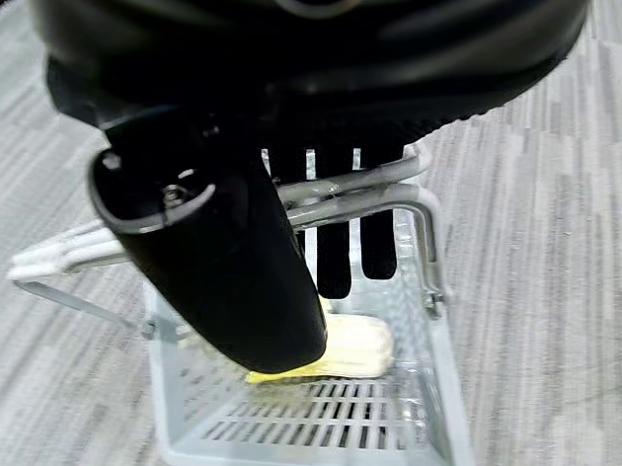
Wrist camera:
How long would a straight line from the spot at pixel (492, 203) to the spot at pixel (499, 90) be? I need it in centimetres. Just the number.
77.2
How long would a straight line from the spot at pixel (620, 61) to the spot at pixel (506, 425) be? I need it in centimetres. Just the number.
115.6
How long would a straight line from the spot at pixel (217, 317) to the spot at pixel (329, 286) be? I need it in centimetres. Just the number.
6.6
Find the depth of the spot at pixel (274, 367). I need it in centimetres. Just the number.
9.0
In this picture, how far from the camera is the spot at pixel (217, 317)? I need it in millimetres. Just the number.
71
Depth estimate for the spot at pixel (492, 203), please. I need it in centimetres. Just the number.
72.1
